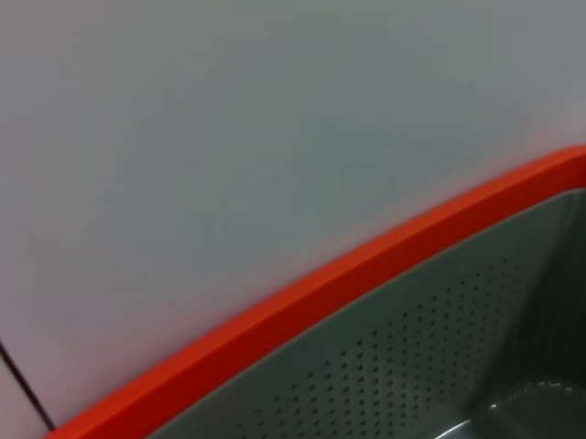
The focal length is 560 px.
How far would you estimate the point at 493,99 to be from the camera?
268 mm

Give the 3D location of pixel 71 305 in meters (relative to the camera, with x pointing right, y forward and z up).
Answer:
(-0.077, 0.201, -0.030)

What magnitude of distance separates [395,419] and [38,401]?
0.213m

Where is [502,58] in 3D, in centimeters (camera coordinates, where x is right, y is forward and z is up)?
(9.8, 25.8, 7.6)

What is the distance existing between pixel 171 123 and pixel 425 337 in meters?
0.197

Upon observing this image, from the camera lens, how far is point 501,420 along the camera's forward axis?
38.9 centimetres

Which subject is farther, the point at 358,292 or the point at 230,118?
the point at 358,292

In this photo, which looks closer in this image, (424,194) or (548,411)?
(424,194)

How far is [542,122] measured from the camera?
299 mm

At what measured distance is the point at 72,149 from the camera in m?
0.176

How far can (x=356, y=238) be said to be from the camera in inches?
10.36

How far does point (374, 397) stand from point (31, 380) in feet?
0.611

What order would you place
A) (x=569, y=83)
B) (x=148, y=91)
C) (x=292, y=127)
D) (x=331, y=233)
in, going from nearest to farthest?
(x=148, y=91) < (x=292, y=127) < (x=331, y=233) < (x=569, y=83)

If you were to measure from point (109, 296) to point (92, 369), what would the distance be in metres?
0.034

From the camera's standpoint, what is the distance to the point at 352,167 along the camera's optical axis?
24.0cm

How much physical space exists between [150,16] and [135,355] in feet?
0.431

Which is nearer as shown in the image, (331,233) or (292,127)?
(292,127)

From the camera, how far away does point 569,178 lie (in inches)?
12.14

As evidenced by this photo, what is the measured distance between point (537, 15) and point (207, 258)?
18.5cm

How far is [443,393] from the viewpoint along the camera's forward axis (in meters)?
0.362

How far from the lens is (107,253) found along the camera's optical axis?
0.653 ft

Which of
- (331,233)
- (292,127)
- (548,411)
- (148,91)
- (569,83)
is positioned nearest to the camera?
(148,91)

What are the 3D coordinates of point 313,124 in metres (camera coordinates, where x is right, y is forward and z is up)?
(0.010, 0.219, 0.039)
